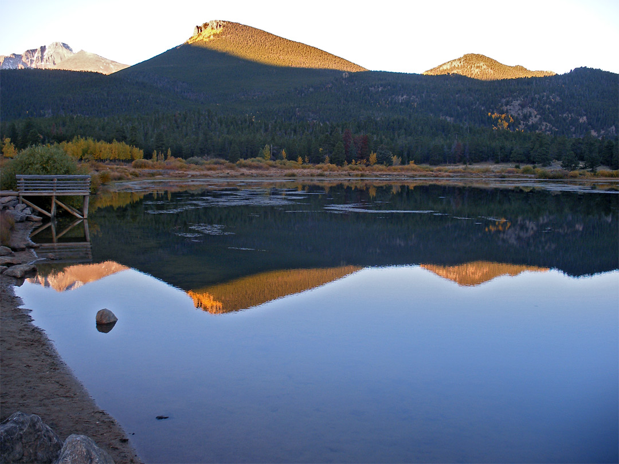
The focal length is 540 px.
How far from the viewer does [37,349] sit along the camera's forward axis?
7547 mm

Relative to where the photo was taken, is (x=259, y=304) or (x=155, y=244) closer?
(x=259, y=304)

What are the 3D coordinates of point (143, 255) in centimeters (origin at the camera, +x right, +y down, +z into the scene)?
(-476, 66, 1547)

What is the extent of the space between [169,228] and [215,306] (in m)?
10.8

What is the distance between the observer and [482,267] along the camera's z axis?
571 inches

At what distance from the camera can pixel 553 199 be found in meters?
36.7

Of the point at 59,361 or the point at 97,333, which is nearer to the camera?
the point at 59,361

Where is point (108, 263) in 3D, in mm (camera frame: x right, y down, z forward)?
(-5315, 826, 14305)

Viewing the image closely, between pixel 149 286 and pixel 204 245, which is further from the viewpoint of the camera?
pixel 204 245

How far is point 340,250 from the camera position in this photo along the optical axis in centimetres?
1684

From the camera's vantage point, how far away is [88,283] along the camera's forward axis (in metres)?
12.1

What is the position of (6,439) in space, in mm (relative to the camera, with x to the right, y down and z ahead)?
(-2475, 1693, 4418)

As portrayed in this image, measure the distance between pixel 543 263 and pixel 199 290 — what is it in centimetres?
984

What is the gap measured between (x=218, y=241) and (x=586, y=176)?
6331 centimetres

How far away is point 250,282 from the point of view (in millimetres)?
12219

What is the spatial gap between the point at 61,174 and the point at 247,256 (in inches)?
489

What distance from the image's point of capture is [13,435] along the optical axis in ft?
14.6

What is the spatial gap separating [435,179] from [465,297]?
54255 millimetres

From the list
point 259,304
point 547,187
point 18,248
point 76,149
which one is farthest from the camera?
point 76,149

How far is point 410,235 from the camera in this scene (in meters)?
19.9

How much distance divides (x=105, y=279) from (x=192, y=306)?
10.9 feet

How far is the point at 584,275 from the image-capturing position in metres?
14.0

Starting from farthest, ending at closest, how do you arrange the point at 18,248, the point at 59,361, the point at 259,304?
the point at 18,248, the point at 259,304, the point at 59,361
